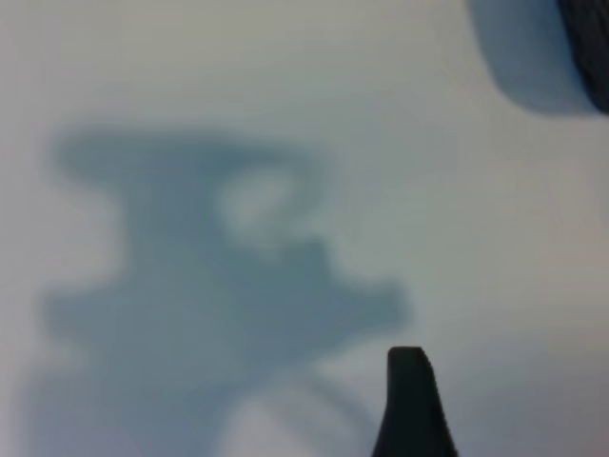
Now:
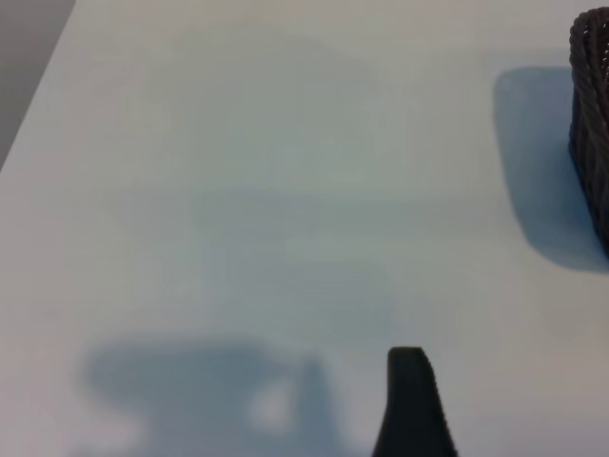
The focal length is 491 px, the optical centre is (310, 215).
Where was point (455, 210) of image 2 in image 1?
[417, 76]
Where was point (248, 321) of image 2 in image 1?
[186, 258]
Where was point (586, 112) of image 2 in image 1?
out of view
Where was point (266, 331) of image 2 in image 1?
[209, 267]
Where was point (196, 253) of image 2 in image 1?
[105, 183]
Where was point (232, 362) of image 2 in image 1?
[176, 309]
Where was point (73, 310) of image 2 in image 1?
out of view
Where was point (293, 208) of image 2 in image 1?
[216, 103]
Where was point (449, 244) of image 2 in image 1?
[412, 123]
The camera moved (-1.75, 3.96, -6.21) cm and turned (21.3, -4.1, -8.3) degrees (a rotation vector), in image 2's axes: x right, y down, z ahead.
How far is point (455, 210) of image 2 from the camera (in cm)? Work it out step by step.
In image 1: (417, 76)
Lens distortion: small
Without the rotation = (417, 76) rotated by (-21.3, 4.1, 8.3) degrees = (457, 280)
Disparity in y = 280 - 210 = 70 px
Pixels from centre = 280 - 215 = 65 px
Depth = (focal length * move down - pixels from centre * move ahead) / disparity = (491 * 3.96 - 65 * (-6.21)) / 70 = (1944.36 - (-403.65)) / 70 = 2348.01 / 70 = 33.5 cm
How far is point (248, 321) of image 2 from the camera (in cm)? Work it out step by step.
In image 1: (186, 258)
Lens distortion: small
Without the rotation = (186, 258) rotated by (-21.3, 4.1, 8.3) degrees = (193, 436)
Disparity in y = 436 - 321 = 115 px
Pixels from centre = 436 - 215 = 221 px
Depth = (focal length * move down - pixels from centre * move ahead) / disparity = (491 * 3.96 - 221 * (-6.21)) / 115 = (1944.36 - (-1372.41)) / 115 = 3316.77 / 115 = 28.8 cm
